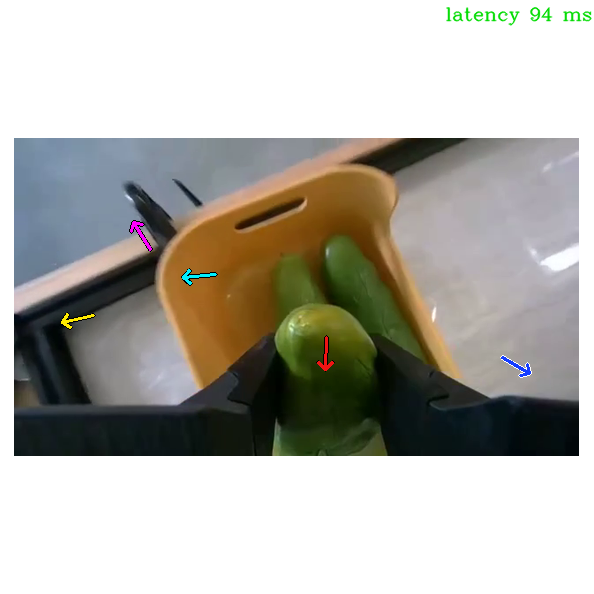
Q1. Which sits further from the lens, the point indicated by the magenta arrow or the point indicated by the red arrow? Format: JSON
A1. {"result": "point indicated by the magenta arrow"}

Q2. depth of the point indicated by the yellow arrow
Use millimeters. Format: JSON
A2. {"result_mm": 212}

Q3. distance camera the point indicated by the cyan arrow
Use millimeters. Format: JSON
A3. {"result_mm": 156}

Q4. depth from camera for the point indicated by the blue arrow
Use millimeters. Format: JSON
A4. {"result_mm": 227}

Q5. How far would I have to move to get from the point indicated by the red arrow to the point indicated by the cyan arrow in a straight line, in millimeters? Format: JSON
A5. {"result_mm": 107}

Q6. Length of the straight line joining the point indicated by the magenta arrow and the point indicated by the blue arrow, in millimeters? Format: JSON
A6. {"result_mm": 351}

